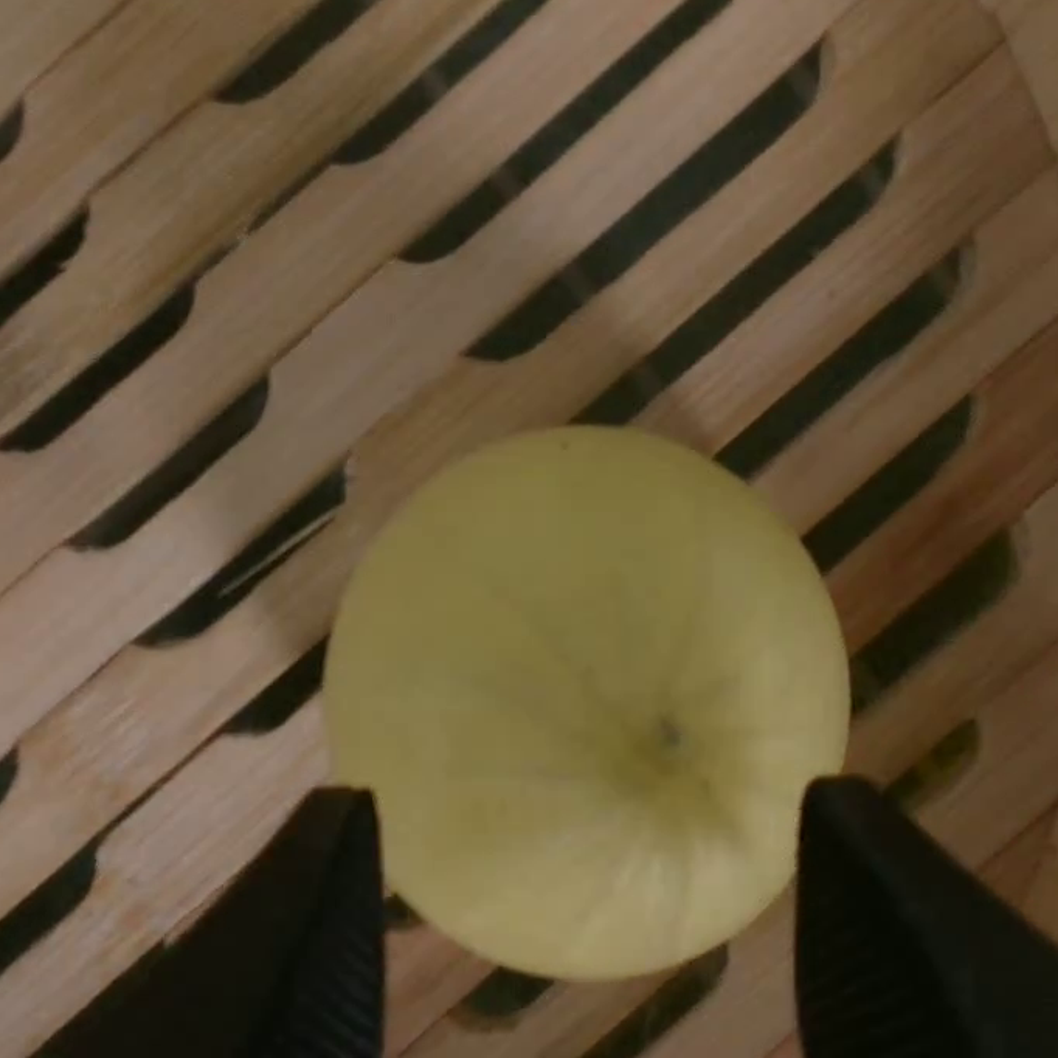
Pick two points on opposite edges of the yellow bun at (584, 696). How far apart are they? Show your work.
Actual span ≈ 5.7 cm
Edges: (473, 950), (692, 453)
Span in the image = √((692 - 473)² + (950 - 453)²) = 543 px
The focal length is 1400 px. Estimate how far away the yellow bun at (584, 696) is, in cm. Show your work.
Distance = focal length × actual span / span in the image = 1400 × 5.7 / 543 = 14.7 cm
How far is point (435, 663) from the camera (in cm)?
14.4
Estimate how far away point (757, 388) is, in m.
0.174
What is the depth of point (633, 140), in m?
0.174
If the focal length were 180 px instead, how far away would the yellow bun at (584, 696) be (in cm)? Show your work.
Distance = focal length × actual span / span in the image = 180 × 5.7 / 543 = 1.9 cm
